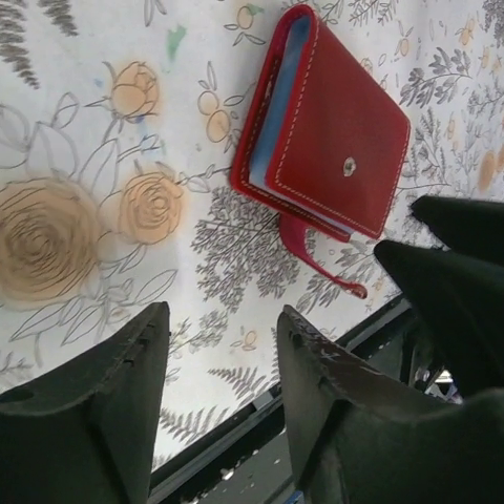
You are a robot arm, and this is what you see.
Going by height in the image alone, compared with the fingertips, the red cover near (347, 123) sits higher.
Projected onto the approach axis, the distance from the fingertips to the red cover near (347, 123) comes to 9.2 centimeters.
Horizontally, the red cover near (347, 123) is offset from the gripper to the right.
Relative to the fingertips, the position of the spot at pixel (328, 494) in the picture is lower.
